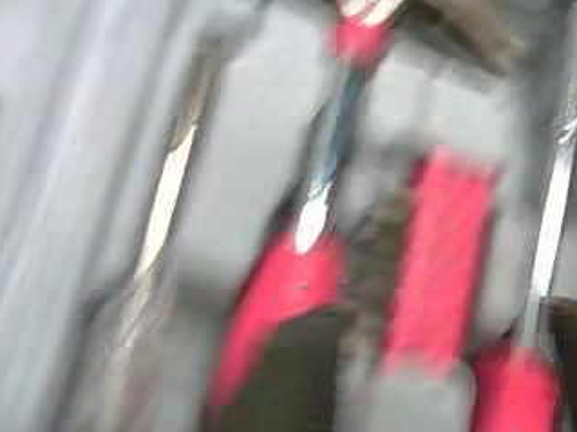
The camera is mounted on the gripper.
[INFO] camera range to the spot at column 279, row 422: 2.8 inches
[INFO] the spot at column 283, row 0 → the spot at column 382, row 405 length: 3.6 inches
[INFO] the spot at column 382, row 405 z distance from camera: 5.7 inches
[INFO] straight-line distance the spot at column 279, row 422 to the spot at column 462, row 96: 4.4 inches
[INFO] camera depth of the spot at column 283, row 0: 6.4 inches
[INFO] estimated depth of the spot at column 317, row 169: 6.1 inches
[INFO] the spot at column 187, row 145 distance from viewpoint: 5.9 inches
